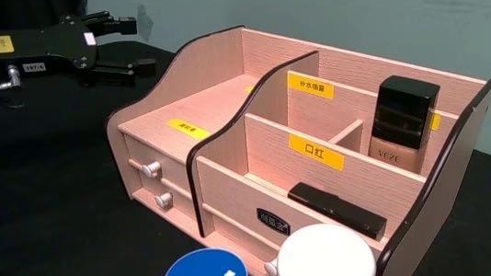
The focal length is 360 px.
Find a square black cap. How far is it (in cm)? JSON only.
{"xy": [405, 98], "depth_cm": 24.3}
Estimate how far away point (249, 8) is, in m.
0.595
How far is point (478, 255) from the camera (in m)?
0.316
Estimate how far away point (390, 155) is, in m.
0.270
